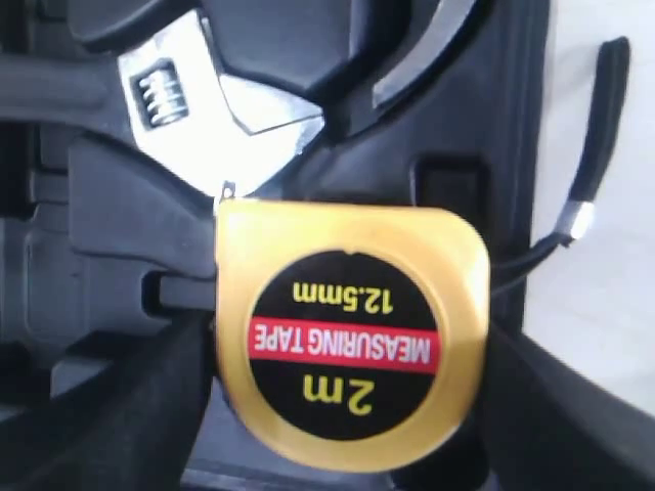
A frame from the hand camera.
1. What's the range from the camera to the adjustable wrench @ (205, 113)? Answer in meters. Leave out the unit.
0.145
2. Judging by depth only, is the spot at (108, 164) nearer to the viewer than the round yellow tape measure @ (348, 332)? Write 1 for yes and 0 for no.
0
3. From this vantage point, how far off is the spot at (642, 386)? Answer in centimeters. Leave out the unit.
13.9
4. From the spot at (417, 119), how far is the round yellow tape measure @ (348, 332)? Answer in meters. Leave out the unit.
0.062
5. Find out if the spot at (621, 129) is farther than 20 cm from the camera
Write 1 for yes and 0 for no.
0
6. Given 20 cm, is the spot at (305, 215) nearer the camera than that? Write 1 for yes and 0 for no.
1
